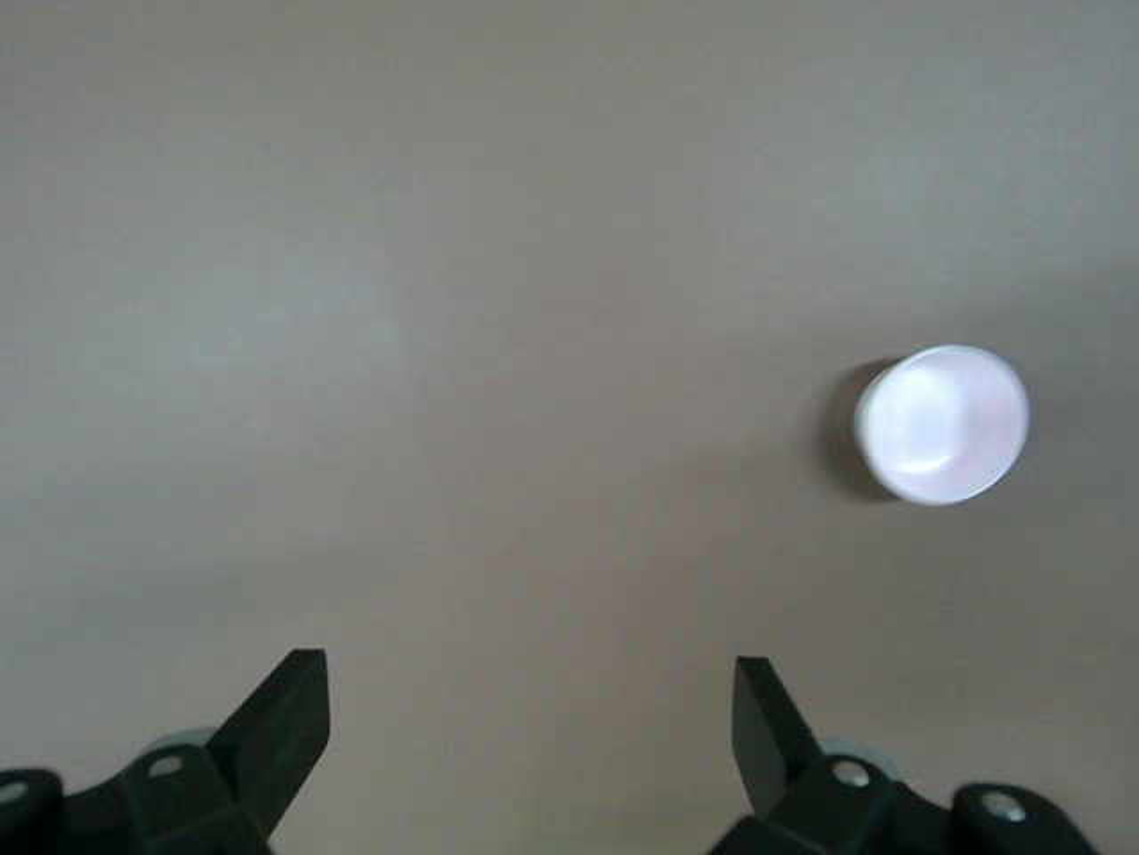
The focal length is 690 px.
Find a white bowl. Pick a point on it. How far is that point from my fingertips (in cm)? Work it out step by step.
Where the fingertips would meet: at (531, 696), depth ≈ 16.4 cm
White bowl: at (944, 417), depth ≈ 54.5 cm
Forward = object depth - fingertip depth = 54.5 - 16.4 = 38.1 cm
Right of the fingertips ≈ 30.3 cm
Down from the fingertips ≈ -7.6 cm
Distance = sqrt(forward^2 + right^2 + down^2) = sqrt(38.1^2 + 30.3^2 + (-7.6)^2) = 49.3 cm
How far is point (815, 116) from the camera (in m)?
0.53
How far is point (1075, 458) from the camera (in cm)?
56.7
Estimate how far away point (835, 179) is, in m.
0.54
